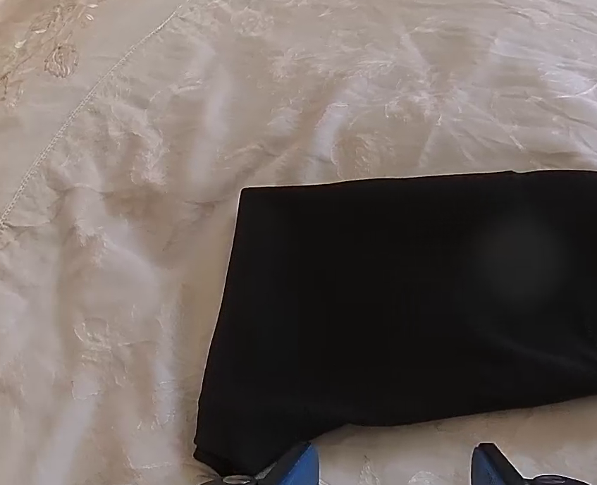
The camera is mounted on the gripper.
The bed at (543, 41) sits 48 centimetres from the camera.
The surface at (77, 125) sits 48 centimetres from the camera.
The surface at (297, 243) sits 37 centimetres from the camera.
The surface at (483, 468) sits 11 centimetres from the camera.
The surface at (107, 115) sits 49 centimetres from the camera.
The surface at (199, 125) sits 48 centimetres from the camera.
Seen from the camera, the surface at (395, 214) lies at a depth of 37 centimetres.
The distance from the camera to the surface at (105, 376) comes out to 36 centimetres.
